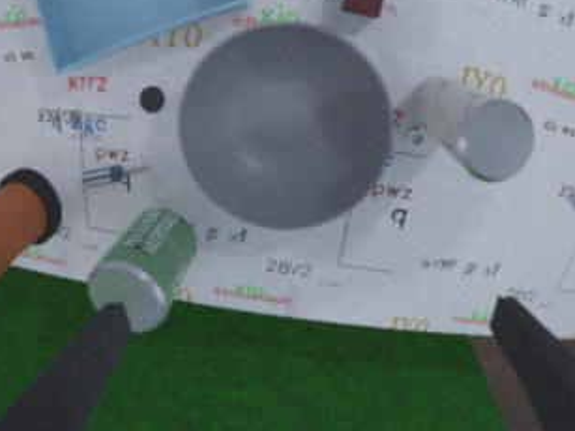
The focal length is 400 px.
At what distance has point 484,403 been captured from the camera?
2.226 feet

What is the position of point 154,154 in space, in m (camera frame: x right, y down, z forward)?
(-0.128, -0.059, 0.371)

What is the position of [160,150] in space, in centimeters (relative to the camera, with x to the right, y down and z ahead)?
(-12.2, -6.2, 36.9)

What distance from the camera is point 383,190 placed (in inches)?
14.62

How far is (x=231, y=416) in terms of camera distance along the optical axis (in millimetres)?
618

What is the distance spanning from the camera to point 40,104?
35.3cm

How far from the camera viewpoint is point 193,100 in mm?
303

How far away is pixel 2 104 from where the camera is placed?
35.4cm

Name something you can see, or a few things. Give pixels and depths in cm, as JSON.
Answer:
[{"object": "screwdriver", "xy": [107, 175], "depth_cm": 36.5}, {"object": "coin", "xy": [152, 100], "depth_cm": 34.6}, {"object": "nut", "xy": [418, 143], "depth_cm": 34.2}, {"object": "can", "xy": [474, 128], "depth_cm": 20.9}, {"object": "bowl", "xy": [285, 126], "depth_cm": 34.8}]

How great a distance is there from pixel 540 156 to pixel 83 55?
456mm

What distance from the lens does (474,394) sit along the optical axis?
70.2 cm

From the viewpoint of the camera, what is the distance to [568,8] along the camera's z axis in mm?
277
